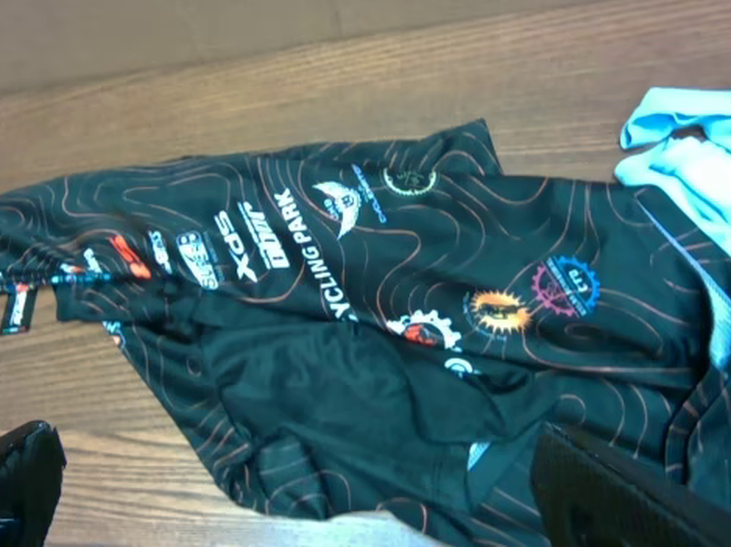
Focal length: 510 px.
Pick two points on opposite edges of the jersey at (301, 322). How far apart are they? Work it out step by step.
True span ≈ 29.0 cm
Edges: (293, 149), (310, 516)
Span in pixels = √((310 − 293)² + (516 − 149)²) = 367 px
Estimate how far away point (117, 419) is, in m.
0.37
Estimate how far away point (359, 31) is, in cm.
49.1
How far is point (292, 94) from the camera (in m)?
0.48
